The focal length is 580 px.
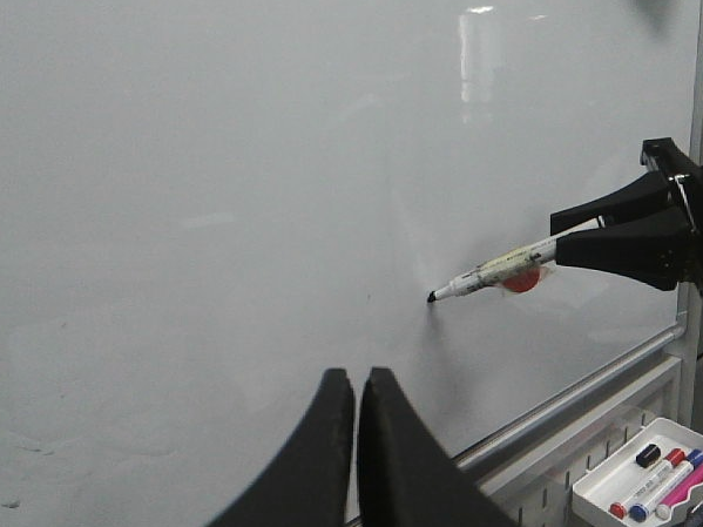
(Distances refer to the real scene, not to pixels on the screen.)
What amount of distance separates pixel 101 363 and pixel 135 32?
15.9cm

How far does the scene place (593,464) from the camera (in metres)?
0.653

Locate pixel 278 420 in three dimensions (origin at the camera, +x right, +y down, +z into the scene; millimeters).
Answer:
(-45, 97, 361)

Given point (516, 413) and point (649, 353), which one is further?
point (649, 353)

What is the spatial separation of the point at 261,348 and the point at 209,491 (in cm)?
8.6

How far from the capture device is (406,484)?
0.075 m

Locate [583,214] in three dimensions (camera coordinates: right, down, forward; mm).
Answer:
(149, -32, 371)

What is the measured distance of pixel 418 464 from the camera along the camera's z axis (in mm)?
80

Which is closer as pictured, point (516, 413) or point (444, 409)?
point (444, 409)

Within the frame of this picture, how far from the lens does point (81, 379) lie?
0.285m

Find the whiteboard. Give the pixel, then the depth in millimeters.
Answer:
[475,45], 406 millimeters

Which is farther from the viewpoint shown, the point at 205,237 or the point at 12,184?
the point at 205,237

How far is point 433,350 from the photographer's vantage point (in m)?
0.437

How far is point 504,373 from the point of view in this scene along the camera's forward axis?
50.0 cm

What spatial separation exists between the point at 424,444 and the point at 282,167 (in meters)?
0.262

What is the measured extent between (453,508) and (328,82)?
30.0 centimetres

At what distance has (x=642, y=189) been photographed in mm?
364

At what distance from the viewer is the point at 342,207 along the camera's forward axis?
359 millimetres
